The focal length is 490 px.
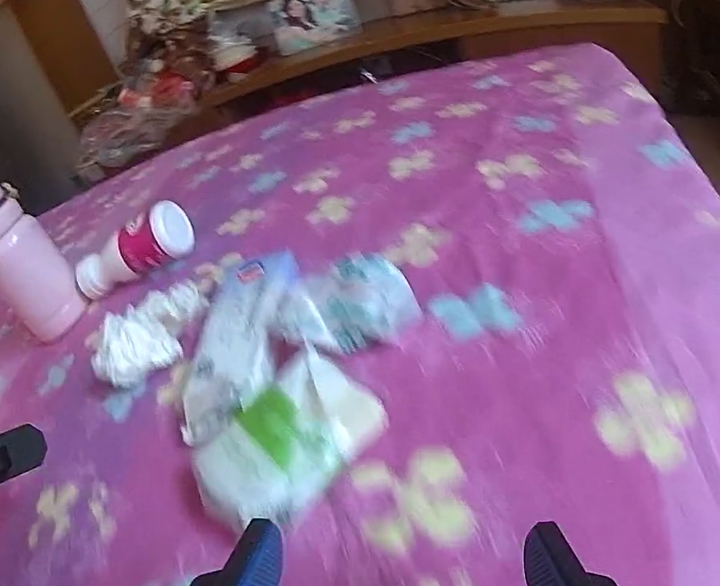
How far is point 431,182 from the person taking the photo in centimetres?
34.5

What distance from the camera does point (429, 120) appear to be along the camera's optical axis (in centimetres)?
44.7

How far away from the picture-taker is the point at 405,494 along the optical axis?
0.552 feet

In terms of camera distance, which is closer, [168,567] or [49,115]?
[168,567]

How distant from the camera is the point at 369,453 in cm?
18.8

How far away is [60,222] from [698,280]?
35.32 inches

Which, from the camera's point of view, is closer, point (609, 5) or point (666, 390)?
point (666, 390)

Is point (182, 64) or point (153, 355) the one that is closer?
point (153, 355)

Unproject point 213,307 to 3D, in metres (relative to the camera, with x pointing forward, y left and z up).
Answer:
(0.279, 0.086, -0.006)

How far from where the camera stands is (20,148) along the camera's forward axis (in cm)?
178.3

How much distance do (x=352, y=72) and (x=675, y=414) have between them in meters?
1.37

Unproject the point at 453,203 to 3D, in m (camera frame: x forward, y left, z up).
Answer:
(0.312, -0.059, 0.059)

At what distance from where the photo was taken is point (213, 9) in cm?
135.5

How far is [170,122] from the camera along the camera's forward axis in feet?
4.46

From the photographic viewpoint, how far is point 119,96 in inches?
55.83

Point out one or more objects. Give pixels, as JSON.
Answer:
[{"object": "small clear wrapper", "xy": [366, 303]}]

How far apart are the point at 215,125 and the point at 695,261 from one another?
139.5cm

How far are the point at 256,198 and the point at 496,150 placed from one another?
0.21m
